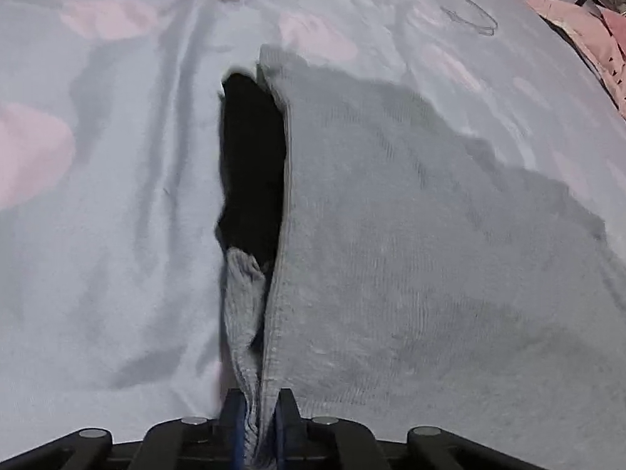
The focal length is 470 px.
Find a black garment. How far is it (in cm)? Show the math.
Location: (254, 149)
Opposite edges: (222, 172), (283, 174)
Size in the image = √((283 - 222)² + (174 - 172)²) = 61 px
True size ≈ 3.1 cm
Distance = focal length · true size / size in the image = 470 · 3.1 / 61 = 23.9 cm
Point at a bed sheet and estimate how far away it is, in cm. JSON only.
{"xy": [21, 282], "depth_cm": 17.6}
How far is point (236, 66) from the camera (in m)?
0.287
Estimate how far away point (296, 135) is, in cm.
24.4
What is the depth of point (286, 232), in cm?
20.2
